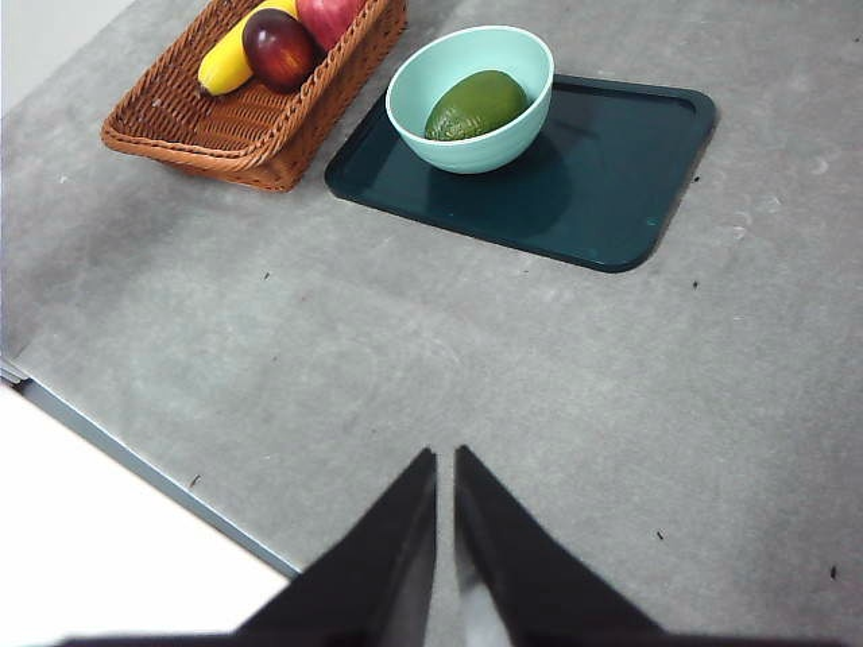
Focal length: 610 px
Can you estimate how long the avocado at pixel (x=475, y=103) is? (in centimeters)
Around 7.2 cm.
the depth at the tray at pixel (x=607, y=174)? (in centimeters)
Around 42.3 cm.
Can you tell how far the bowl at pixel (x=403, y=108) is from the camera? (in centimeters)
Around 44.5 cm.
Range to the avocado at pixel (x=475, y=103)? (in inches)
Around 16.6 in.
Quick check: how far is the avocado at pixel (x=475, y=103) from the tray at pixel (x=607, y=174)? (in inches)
Around 4.1 in.
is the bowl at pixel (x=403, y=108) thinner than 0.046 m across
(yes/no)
No.
